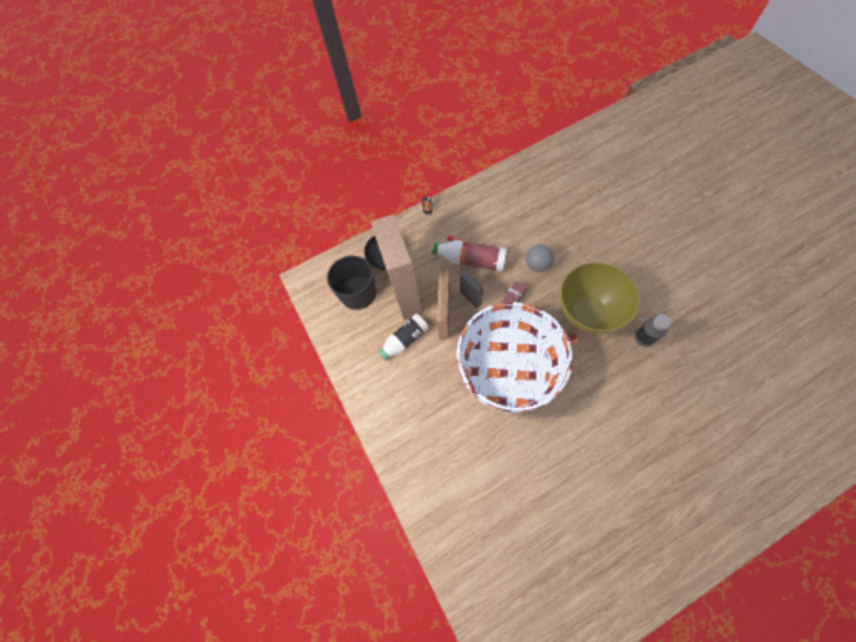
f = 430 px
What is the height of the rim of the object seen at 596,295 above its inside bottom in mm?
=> About 81 mm.
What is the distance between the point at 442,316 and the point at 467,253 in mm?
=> About 209 mm.
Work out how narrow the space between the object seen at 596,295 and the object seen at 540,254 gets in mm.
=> About 59 mm.
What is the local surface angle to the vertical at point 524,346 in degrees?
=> About 90°.
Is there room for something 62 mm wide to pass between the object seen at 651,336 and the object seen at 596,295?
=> No.
